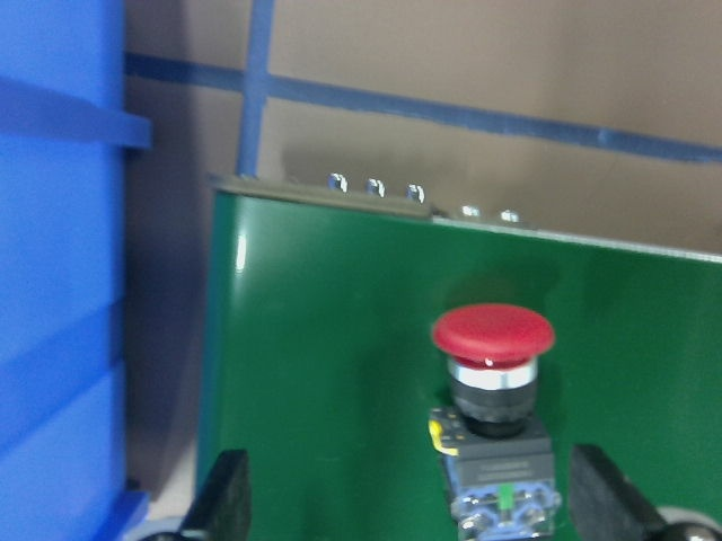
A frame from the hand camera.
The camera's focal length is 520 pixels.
nearer to lens (the point at [324, 454] / the point at [35, 130])	point at [35, 130]
measured depth of the point at [525, 267] (cm)	18.8
distance to the point at [173, 221] minus distance to the point at [46, 409] (cm)	6.3
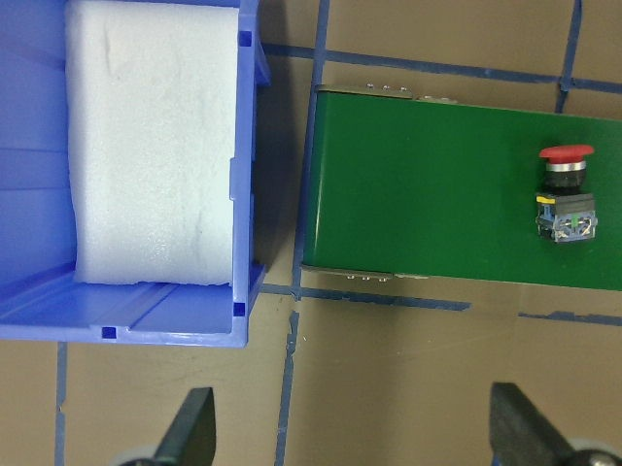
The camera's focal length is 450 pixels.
nearer to lens (the point at [598, 211] / the point at [354, 367])	point at [598, 211]
measured depth of the point at [200, 247] (cm)	43.0
distance to the point at [423, 48] minus distance to the point at [543, 207] (cm)	5.8
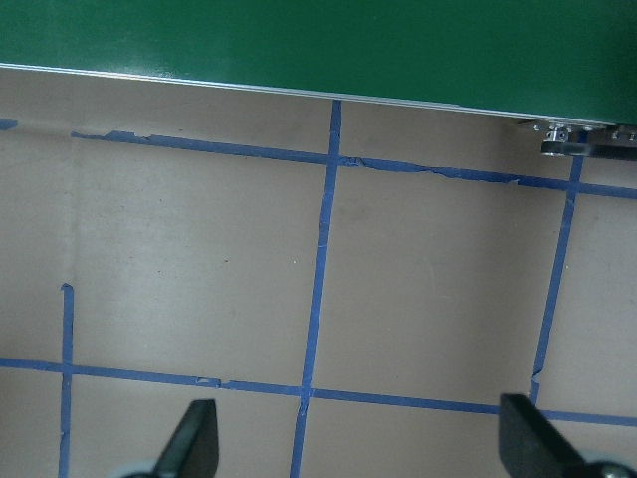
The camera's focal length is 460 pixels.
measured depth of the point at [388, 45] (cm)	36.5
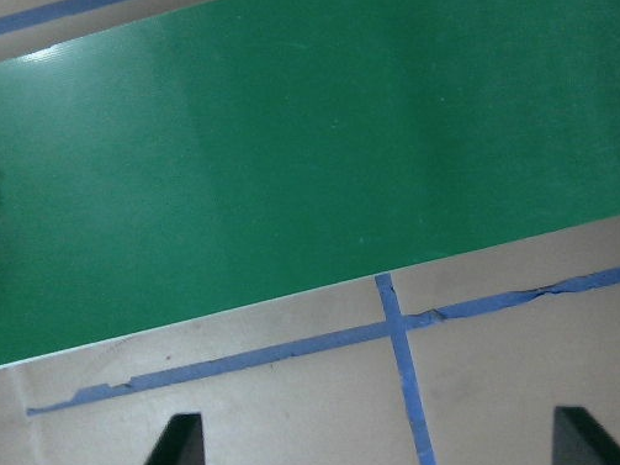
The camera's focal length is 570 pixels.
measured depth of the point at [402, 392] (cm)	36.8
